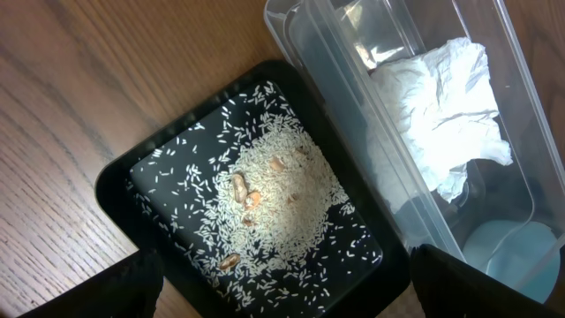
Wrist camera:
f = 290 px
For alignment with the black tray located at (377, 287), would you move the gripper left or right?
right
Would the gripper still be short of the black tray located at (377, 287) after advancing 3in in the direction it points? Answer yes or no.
yes
